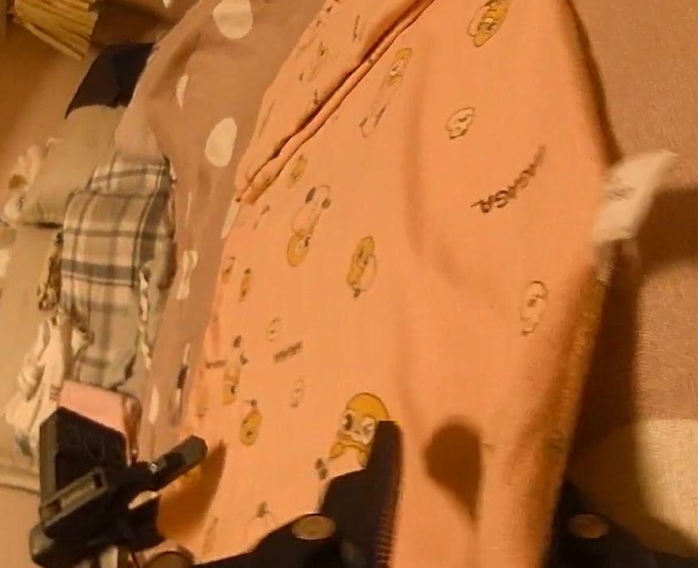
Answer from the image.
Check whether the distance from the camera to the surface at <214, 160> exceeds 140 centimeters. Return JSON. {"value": false}
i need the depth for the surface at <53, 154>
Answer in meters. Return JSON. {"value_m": 1.331}
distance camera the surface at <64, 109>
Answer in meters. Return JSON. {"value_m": 1.477}
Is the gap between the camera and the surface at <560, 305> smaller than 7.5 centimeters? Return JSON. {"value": false}
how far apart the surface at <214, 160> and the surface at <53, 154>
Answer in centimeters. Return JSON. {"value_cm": 105.2}
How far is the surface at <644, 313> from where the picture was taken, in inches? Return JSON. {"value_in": 3.2}
